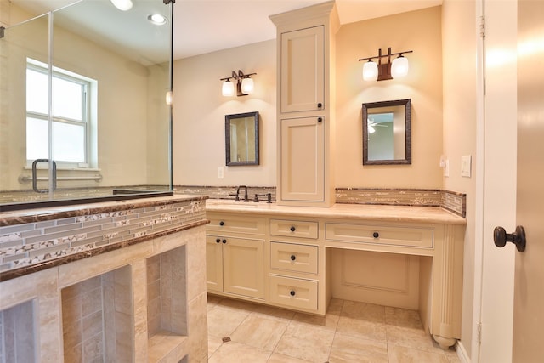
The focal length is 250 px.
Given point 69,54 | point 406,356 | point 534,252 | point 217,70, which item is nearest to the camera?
point 534,252

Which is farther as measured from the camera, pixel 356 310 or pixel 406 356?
pixel 356 310

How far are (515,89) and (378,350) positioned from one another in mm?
1654

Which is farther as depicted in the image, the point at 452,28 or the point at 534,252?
the point at 452,28

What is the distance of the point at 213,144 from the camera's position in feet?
9.47

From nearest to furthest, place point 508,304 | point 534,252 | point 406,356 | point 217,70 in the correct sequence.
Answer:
1. point 534,252
2. point 508,304
3. point 406,356
4. point 217,70

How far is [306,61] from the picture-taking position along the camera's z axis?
2.15m

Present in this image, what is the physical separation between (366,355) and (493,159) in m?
1.38

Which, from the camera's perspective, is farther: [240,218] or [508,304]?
[240,218]

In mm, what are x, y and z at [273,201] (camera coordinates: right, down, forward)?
(13, 211, 2559)

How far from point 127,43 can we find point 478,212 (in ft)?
9.59

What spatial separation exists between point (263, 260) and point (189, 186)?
4.85 ft

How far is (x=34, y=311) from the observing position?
0.64m

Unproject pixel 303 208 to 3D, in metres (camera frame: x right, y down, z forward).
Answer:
(0.27, 0.23, 2.06)

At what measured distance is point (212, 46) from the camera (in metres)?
2.75

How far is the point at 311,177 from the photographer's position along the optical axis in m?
2.15

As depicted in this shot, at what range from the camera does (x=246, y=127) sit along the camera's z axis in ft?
8.86

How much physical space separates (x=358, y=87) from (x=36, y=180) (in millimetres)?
2581

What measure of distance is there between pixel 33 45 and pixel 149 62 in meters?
0.84

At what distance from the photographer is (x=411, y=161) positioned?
214 centimetres

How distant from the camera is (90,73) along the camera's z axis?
2.16 meters

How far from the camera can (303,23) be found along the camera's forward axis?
2.12 meters

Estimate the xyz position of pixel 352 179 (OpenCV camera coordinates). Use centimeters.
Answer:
(76, -2, 233)
